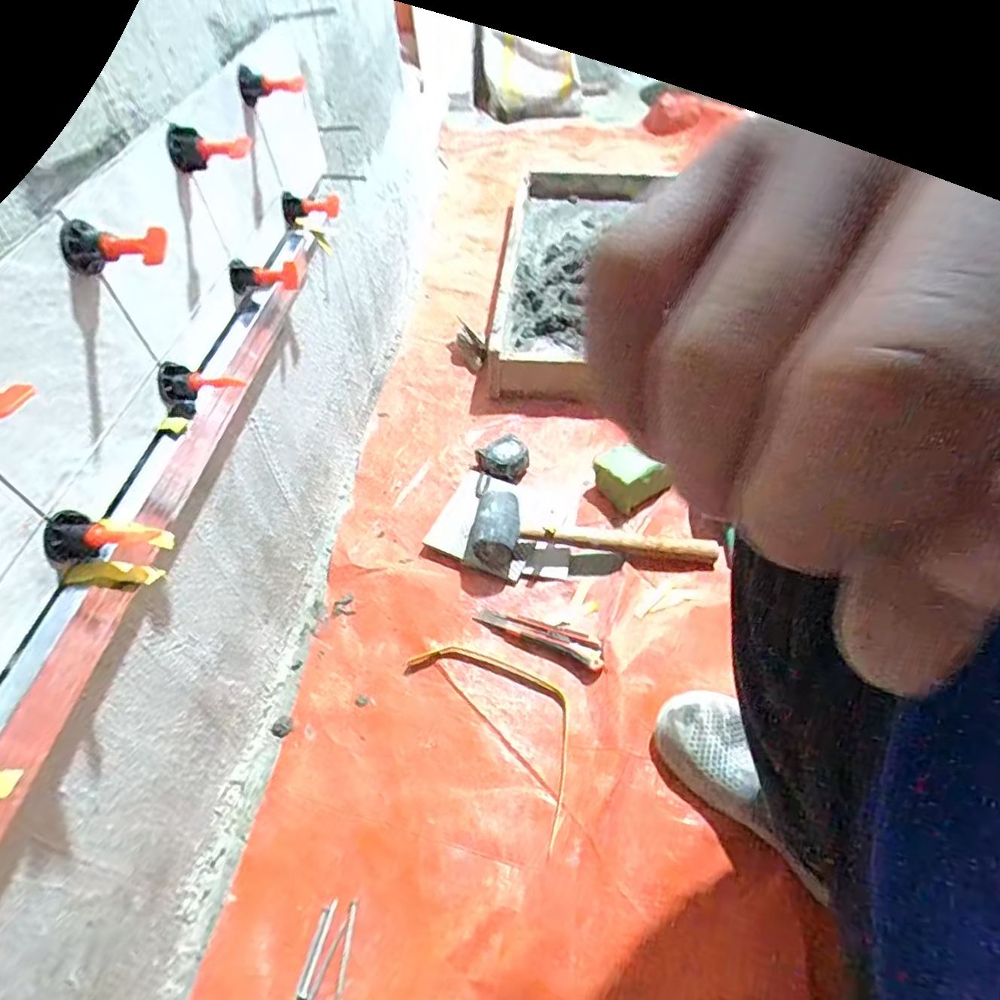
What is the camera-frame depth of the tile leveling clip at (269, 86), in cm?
54.8
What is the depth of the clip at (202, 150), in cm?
45.5
